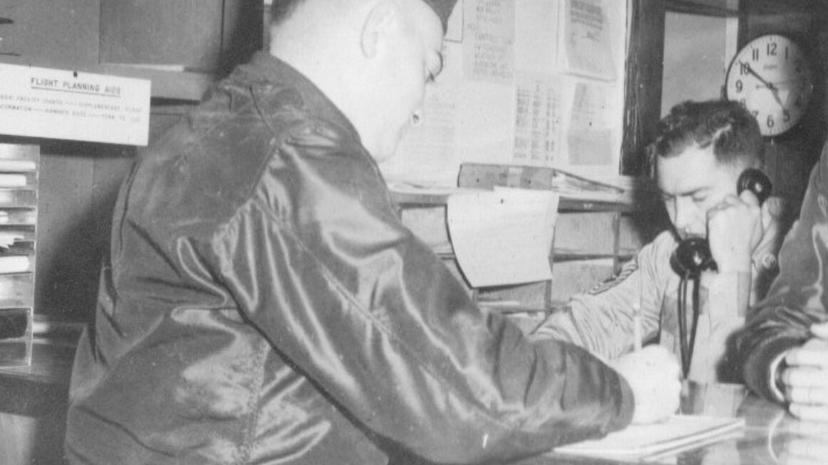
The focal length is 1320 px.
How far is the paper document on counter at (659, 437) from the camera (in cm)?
172.9
